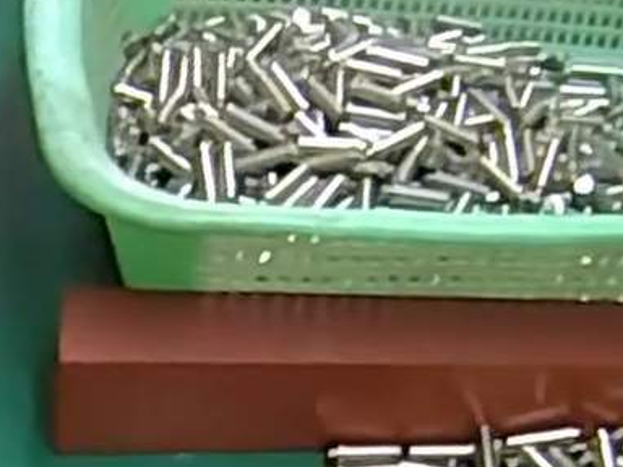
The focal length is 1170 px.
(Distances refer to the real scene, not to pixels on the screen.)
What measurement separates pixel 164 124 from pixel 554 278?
13.4 centimetres

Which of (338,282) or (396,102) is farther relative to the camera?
(396,102)

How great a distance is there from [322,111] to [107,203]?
0.357 ft

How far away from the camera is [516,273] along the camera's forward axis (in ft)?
1.092

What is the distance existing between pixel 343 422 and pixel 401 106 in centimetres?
10.9

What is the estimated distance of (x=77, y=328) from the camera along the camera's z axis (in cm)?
30.2

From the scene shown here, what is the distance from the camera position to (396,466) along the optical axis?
329mm

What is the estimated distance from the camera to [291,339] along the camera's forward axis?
31.5 centimetres

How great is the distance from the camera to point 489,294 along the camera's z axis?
1.103 ft

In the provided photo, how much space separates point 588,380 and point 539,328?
0.098 ft

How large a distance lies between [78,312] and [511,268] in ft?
0.395

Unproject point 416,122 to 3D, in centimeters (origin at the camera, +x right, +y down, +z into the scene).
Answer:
(3.4, -3.6, 37.7)

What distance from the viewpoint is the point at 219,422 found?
327 mm

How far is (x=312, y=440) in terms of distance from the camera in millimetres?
334

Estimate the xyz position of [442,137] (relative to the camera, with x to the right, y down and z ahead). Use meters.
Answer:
(0.043, -0.032, 0.379)

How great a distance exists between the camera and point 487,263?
32.8 cm

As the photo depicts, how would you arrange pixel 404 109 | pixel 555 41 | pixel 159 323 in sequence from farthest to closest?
pixel 555 41
pixel 404 109
pixel 159 323

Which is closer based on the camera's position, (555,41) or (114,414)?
(114,414)

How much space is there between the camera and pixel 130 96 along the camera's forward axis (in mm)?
401

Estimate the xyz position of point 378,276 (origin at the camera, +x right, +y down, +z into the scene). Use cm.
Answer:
(1.9, 1.2, 32.7)

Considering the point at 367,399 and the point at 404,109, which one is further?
the point at 404,109

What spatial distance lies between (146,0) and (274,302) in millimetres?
183

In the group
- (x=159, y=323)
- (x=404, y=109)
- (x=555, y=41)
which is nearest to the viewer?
(x=159, y=323)
